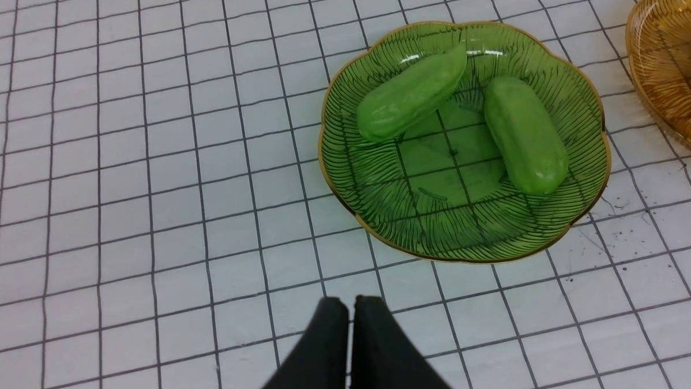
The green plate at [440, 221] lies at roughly 45.6 cm from the camera.
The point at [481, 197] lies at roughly 46.4 cm from the camera.
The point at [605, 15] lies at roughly 54.7 cm from the camera.
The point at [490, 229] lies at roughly 45.0 cm from the camera.
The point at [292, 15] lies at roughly 57.6 cm from the camera.
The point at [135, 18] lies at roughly 58.9 cm from the camera.
